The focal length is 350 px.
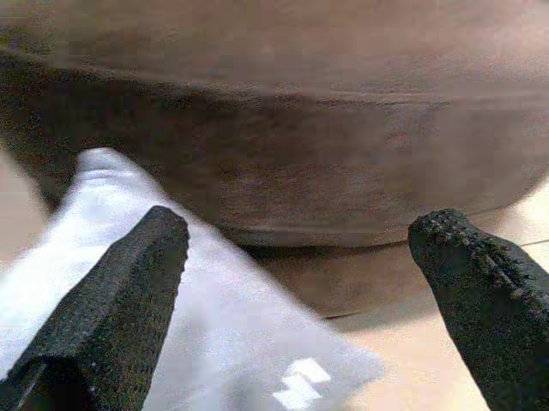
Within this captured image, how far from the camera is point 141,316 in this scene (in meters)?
0.07

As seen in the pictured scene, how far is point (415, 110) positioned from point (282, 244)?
0.17 m

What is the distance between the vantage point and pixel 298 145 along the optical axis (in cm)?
26.2

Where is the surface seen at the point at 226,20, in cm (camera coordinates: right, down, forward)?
(-3.1, -12.8, 24.3)

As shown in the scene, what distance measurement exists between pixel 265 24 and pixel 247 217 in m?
0.15

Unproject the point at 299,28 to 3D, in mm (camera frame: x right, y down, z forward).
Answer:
(20, -123, 244)

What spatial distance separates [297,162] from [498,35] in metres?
0.19

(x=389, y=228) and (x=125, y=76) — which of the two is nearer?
(x=125, y=76)

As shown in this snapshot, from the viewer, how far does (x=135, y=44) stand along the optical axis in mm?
240

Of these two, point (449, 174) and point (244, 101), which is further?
point (449, 174)

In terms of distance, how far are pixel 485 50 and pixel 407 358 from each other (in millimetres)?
386

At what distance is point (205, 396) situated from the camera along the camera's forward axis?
185 millimetres

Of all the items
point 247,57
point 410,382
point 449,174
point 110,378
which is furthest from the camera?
point 410,382

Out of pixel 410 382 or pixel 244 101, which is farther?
pixel 410 382

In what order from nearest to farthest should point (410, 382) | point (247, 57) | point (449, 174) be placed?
1. point (247, 57)
2. point (449, 174)
3. point (410, 382)

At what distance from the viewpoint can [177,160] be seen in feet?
0.90

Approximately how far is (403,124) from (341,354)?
17.1 cm

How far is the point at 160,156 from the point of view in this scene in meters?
0.28

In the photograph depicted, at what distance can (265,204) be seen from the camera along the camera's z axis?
0.30 meters

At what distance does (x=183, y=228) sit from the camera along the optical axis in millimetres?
101

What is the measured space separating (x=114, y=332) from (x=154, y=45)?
0.23 m

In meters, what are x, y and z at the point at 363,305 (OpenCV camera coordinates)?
(0.112, 0.123, 0.422)

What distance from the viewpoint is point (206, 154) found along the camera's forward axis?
0.27 metres
